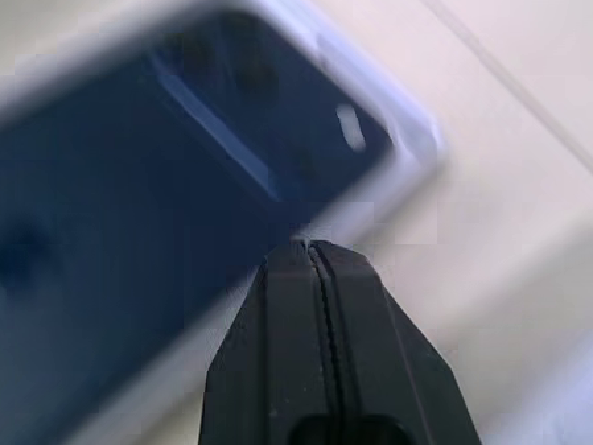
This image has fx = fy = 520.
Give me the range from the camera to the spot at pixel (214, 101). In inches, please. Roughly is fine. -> around 6in
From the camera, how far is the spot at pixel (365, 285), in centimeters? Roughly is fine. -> around 8cm
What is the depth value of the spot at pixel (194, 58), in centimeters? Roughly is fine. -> around 17cm
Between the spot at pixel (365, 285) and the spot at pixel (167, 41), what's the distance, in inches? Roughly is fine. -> around 5in
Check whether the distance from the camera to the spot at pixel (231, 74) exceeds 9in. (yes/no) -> no
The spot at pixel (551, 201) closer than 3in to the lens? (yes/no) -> no
